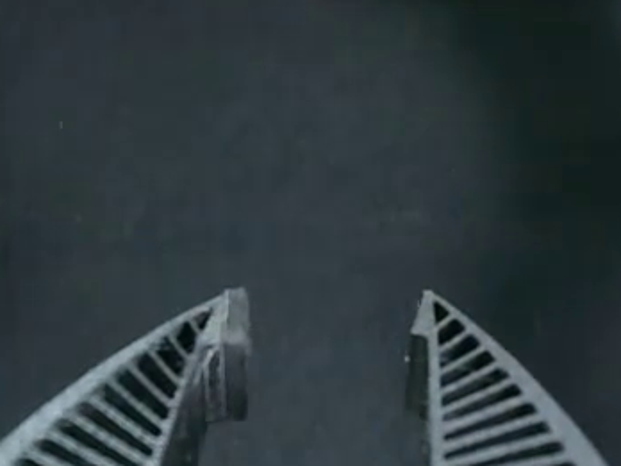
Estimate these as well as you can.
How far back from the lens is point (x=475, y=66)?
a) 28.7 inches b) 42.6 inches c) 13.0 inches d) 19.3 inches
c) 13.0 inches
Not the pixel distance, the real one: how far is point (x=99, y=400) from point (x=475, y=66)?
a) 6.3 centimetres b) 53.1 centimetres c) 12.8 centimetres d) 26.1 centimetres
d) 26.1 centimetres
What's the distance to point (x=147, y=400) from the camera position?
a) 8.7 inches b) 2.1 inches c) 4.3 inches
c) 4.3 inches
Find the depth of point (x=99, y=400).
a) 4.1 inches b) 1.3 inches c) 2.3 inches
a) 4.1 inches
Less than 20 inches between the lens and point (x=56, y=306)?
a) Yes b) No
a) Yes
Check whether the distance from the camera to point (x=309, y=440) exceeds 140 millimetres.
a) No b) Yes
b) Yes
